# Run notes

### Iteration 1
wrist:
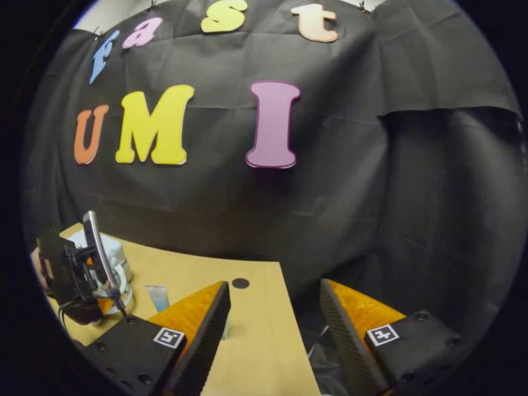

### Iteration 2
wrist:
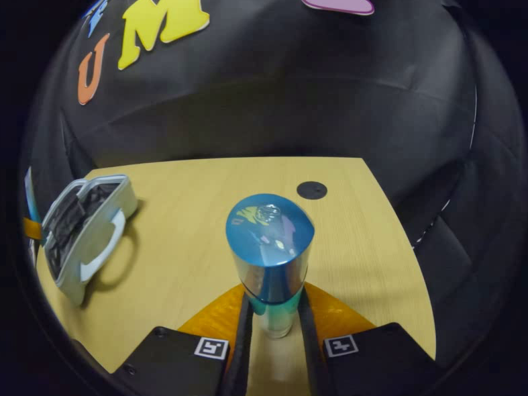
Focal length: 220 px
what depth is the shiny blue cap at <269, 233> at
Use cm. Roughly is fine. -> 8 cm.
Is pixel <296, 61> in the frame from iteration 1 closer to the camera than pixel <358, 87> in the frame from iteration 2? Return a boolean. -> False
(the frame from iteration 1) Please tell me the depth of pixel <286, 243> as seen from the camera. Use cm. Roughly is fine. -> 78 cm.
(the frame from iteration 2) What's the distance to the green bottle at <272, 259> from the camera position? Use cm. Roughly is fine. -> 7 cm.
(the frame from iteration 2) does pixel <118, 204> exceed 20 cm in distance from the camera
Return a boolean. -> True
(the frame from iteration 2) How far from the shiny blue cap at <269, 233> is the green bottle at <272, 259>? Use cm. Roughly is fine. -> 1 cm.
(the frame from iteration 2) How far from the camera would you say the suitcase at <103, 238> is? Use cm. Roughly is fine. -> 31 cm.
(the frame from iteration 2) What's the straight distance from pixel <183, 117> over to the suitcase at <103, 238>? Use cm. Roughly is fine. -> 42 cm.
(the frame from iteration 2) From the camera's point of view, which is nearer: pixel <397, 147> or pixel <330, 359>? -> Pixel <330, 359>.
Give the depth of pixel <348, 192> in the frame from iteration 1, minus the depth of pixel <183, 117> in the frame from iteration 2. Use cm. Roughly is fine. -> 20 cm.
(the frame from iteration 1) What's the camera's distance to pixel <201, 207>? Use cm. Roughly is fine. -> 76 cm.
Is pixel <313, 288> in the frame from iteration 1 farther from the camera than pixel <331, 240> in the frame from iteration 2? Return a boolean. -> True
